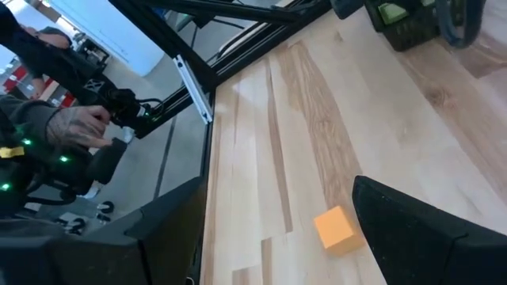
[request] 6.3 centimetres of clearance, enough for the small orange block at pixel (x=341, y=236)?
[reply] Yes.
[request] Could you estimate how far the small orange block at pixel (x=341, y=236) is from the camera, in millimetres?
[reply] 219 millimetres.
